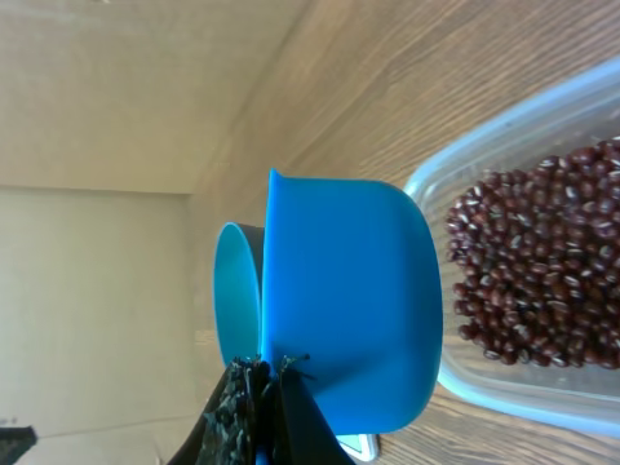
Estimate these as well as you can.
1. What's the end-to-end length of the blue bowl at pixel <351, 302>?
Approx. 7 cm
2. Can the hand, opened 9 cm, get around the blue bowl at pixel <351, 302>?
Yes
